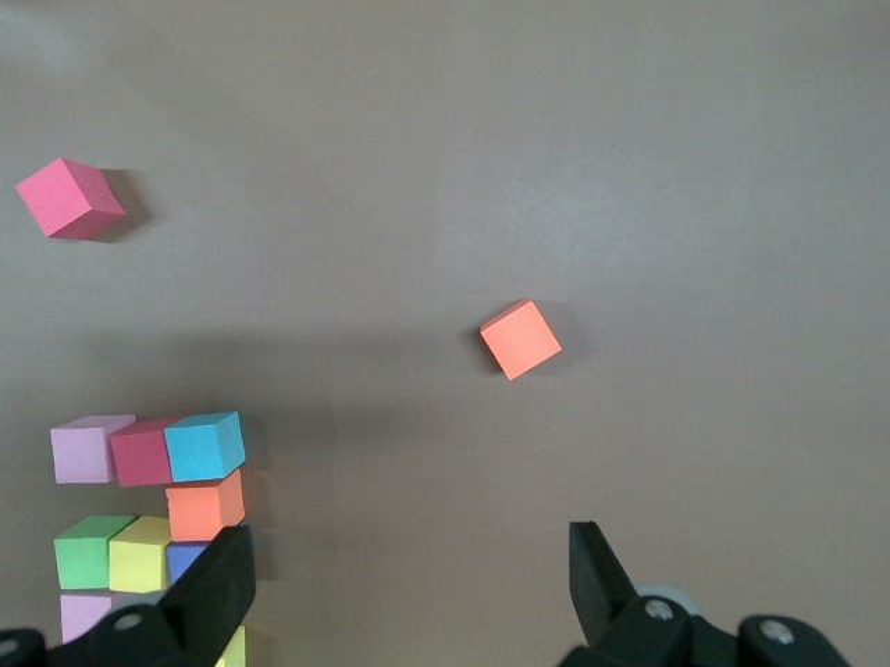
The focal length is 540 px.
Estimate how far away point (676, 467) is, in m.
0.618
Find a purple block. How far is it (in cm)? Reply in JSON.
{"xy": [81, 452], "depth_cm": 56.9}
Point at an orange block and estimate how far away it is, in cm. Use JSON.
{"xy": [520, 339], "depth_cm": 55.0}
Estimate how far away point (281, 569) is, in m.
0.656
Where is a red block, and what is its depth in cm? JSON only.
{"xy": [136, 445], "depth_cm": 57.6}
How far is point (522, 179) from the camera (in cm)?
58.9
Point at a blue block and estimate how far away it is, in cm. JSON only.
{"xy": [205, 443], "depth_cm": 57.8}
